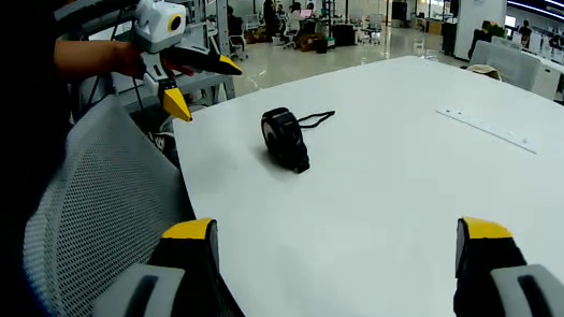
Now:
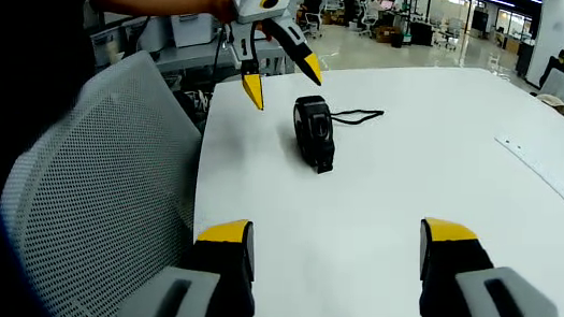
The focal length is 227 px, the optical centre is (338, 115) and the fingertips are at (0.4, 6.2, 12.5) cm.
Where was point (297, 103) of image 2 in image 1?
[264, 118]
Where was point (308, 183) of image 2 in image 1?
[290, 185]
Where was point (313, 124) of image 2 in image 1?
[285, 131]
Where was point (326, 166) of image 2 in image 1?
[304, 165]
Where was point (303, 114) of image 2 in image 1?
[274, 125]
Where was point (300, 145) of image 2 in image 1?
[274, 154]
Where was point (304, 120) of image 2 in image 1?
[276, 130]
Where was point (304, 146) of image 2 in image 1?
[280, 153]
